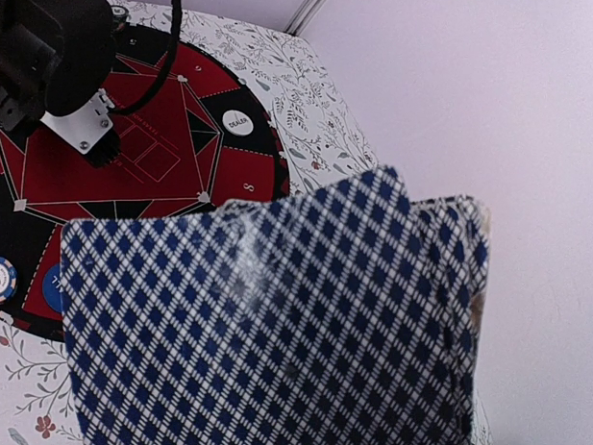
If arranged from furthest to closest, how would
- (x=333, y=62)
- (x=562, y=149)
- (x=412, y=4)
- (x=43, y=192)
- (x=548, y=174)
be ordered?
(x=333, y=62) > (x=412, y=4) > (x=548, y=174) > (x=562, y=149) > (x=43, y=192)

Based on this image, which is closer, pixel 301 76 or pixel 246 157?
pixel 246 157

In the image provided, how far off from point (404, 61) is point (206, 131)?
39.1 centimetres

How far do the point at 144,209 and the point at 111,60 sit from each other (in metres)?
0.181

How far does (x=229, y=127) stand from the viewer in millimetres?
430

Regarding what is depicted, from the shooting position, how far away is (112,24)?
13.5 cm

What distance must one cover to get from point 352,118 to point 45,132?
21.41 inches

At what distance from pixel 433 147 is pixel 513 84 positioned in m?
0.179

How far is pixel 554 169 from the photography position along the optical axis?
36.7cm

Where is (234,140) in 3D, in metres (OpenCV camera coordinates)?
(-0.083, -0.110, 0.427)

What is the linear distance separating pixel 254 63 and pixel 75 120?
410mm

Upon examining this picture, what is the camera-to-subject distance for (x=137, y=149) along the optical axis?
13.34 inches

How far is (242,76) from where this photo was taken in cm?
50.8

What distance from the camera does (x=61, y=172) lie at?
0.900ft

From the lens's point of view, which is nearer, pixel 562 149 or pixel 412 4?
pixel 562 149

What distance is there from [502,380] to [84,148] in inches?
25.69

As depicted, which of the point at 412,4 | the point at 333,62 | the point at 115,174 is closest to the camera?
the point at 115,174

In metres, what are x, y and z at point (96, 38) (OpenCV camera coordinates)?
(-0.106, -0.097, 0.132)

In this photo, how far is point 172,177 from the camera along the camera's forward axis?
34.8 centimetres

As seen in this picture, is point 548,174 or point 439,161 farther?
point 439,161

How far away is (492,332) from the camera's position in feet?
1.496

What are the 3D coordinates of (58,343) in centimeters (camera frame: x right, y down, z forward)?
(-20.0, 10.3, 21.2)

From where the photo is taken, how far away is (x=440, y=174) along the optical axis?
1.698ft
